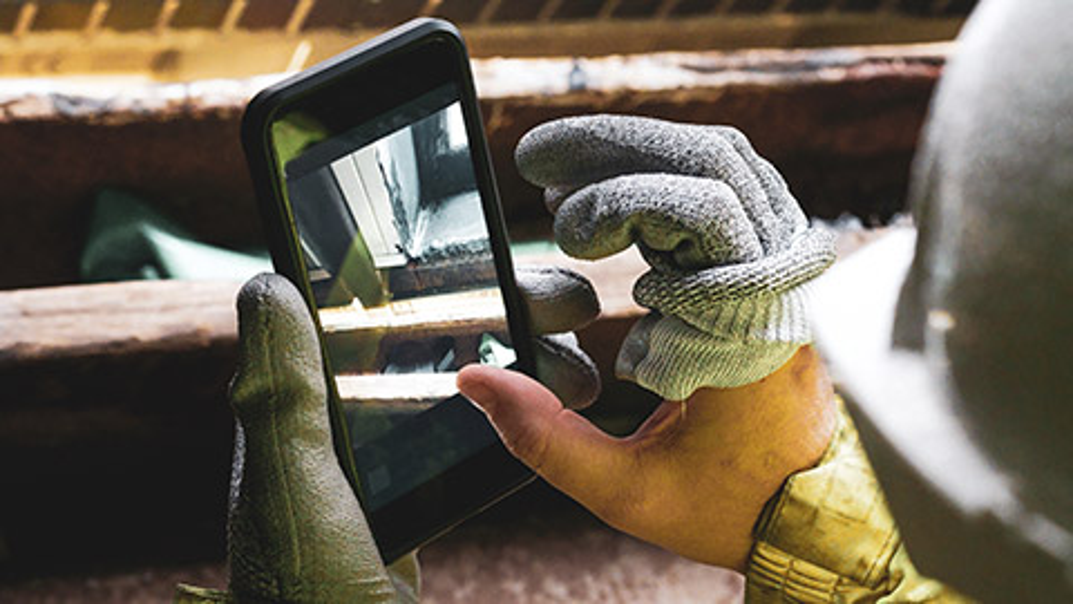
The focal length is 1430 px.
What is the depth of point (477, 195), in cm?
49.1
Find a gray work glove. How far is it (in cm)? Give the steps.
Position in the image: (685, 242)
Edge pixels: (571, 119), (790, 356)
Span in pixels = √((790 - 571)² + (356 - 119)²) = 323 px
True span ≈ 10.0 cm
Depth = focal length · true span / span in pixels = 1430 · 10.0 / 323 = 44.3 cm
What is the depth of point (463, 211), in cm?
49.0
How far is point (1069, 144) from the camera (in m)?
0.299
